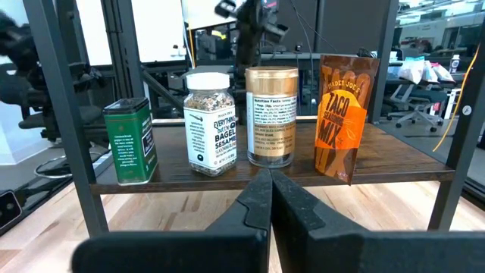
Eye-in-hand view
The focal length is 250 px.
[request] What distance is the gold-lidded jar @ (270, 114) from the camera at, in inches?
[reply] about 10.6in
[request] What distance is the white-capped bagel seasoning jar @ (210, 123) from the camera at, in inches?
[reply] about 10.1in
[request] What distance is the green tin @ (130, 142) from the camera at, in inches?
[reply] about 10.1in
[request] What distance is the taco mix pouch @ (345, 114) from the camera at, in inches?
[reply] about 9.5in
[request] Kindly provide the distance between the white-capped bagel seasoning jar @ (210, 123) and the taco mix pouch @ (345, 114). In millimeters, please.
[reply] about 135mm
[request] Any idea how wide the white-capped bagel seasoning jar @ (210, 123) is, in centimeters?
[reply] about 5.5cm
